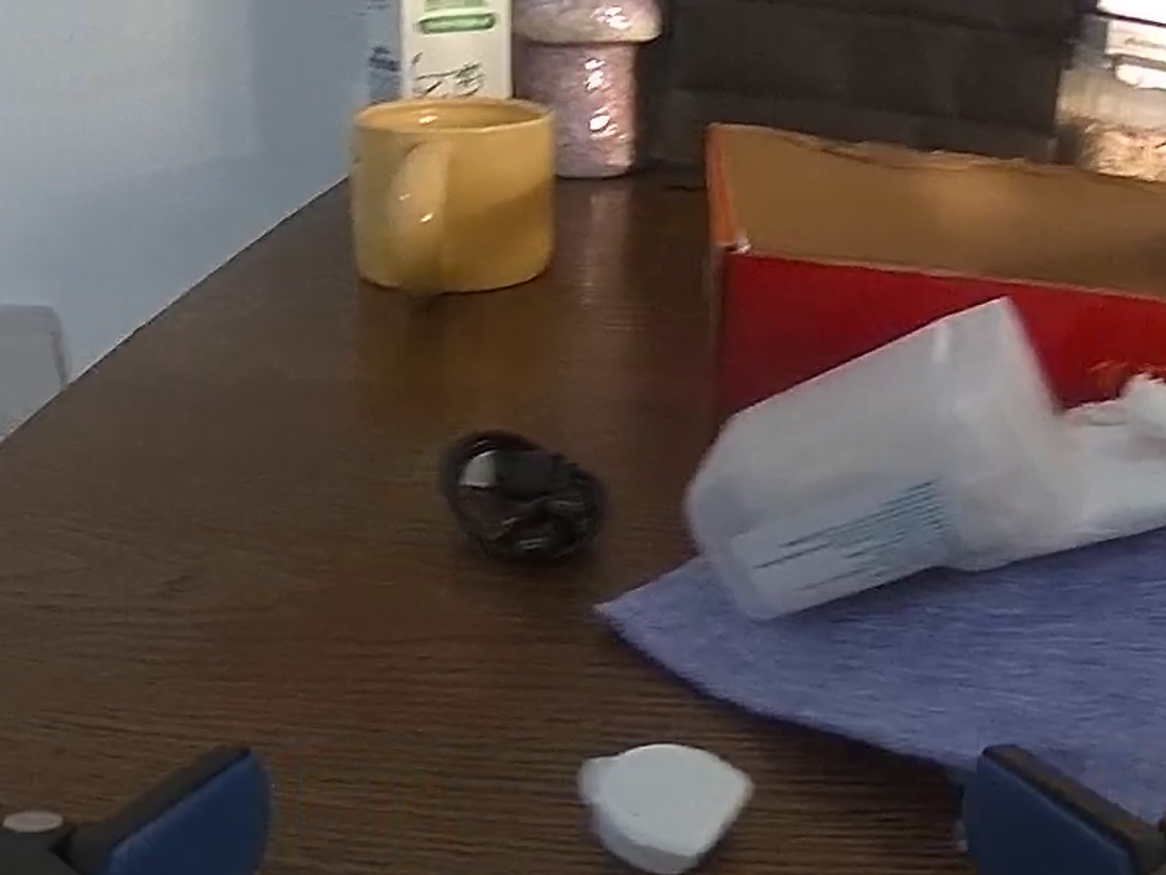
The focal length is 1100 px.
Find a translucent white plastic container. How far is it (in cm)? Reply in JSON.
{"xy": [930, 450], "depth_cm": 22.8}
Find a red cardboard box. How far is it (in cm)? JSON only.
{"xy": [832, 224], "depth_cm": 52.3}
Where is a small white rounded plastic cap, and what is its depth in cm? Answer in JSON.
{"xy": [662, 806], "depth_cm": 20.0}
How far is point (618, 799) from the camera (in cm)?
20.1
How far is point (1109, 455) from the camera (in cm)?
23.5
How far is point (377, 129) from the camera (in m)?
0.457
